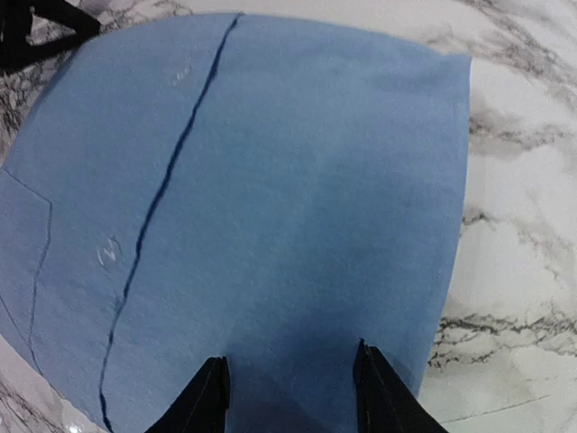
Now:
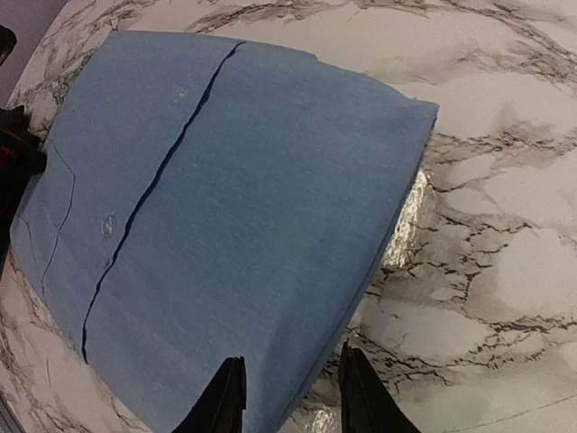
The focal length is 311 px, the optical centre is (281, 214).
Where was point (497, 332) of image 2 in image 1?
[442, 328]
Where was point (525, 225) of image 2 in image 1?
[481, 216]
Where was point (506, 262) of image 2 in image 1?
[458, 253]
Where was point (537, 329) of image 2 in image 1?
[487, 330]
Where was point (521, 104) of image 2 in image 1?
[490, 92]
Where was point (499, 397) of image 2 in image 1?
[441, 398]
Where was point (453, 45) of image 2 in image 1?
[424, 27]
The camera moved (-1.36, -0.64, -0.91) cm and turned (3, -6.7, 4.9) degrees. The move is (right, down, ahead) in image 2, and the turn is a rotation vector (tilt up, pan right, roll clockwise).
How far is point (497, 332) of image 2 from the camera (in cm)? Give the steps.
Match in image 1: (442, 328)
Lens distortion: too large to triangulate
Depth ≈ 11.4 cm
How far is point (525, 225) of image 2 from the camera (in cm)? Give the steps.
Match in image 1: (481, 216)
Lens distortion: too large to triangulate
Depth ≈ 12.0 cm
